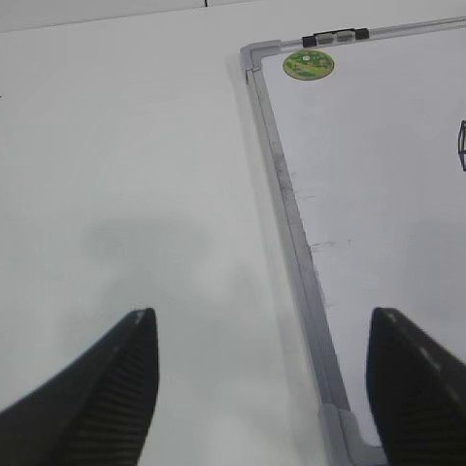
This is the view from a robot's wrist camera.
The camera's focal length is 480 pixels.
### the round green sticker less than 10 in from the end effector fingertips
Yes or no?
No.

